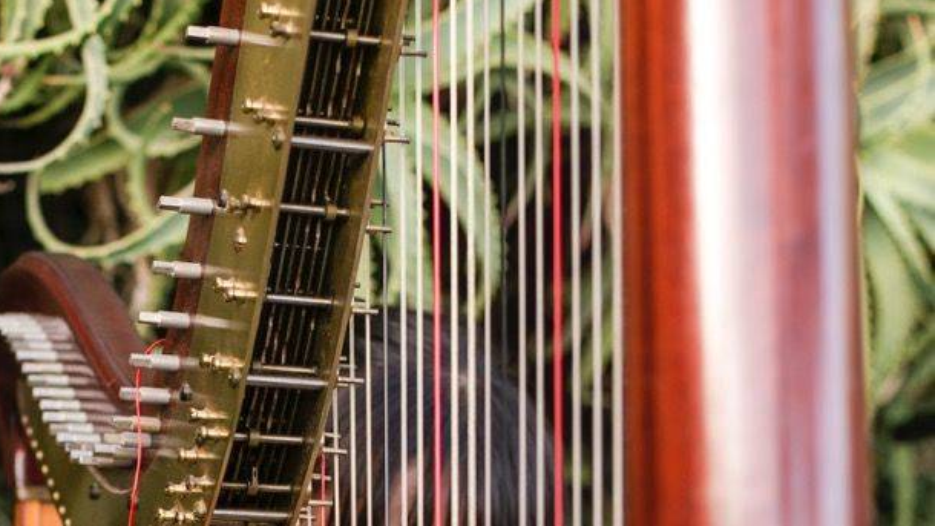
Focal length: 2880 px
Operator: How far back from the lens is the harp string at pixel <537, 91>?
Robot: Approx. 106.1 centimetres.
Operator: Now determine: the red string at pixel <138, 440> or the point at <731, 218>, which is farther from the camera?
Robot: The red string at pixel <138, 440>.
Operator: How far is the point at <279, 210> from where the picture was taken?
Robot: Approx. 115.9 centimetres.
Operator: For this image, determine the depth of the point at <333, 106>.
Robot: Approx. 114.9 centimetres.
